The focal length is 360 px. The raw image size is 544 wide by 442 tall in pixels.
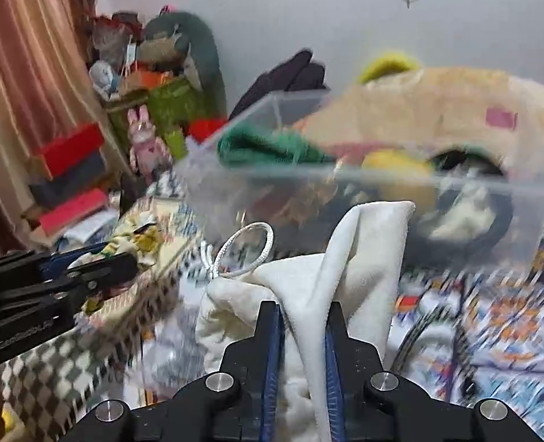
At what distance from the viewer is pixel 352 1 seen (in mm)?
1347

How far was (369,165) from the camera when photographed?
0.240 metres

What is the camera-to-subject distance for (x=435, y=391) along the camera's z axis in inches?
5.82

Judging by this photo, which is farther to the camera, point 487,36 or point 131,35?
point 131,35

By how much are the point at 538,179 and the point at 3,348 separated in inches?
11.92

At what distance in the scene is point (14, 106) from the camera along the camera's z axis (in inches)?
53.78

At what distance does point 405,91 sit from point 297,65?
0.823 meters

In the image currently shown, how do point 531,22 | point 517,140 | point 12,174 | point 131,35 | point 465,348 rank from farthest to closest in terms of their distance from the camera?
point 131,35 → point 12,174 → point 531,22 → point 517,140 → point 465,348

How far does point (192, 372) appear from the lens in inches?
7.75

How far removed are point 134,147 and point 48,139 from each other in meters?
0.845

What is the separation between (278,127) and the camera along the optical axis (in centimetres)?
37.4

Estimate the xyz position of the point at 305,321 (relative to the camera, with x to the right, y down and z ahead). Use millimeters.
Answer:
(11, 32, 110)

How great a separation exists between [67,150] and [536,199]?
1252 millimetres

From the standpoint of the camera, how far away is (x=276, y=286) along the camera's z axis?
0.125 meters

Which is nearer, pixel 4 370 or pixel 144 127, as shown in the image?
pixel 4 370

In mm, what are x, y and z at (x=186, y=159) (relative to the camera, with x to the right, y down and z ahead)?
(-67, -48, 270)

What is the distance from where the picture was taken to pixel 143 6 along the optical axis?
5.812ft

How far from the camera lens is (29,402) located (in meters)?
0.193

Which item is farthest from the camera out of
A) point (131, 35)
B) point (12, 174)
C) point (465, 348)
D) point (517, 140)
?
point (131, 35)

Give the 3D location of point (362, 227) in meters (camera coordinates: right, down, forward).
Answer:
(0.036, 0.002, 0.139)

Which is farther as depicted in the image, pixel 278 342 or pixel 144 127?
pixel 144 127

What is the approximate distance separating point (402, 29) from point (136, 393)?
1616mm

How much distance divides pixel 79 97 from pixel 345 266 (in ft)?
6.390
